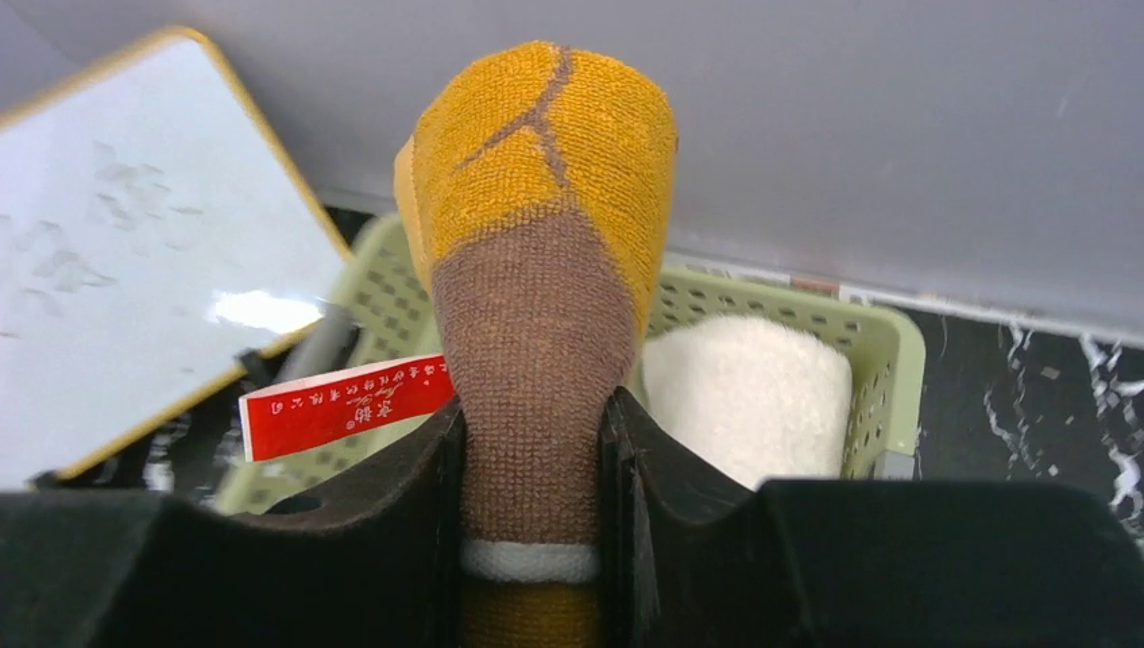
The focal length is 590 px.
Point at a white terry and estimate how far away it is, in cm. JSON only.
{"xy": [498, 560], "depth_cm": 10.0}
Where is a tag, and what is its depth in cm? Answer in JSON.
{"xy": [312, 411], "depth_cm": 12.4}
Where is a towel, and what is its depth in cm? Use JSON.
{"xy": [534, 162], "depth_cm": 11.6}
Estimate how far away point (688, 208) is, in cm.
37.4
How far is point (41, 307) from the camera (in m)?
0.367
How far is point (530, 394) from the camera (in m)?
0.107
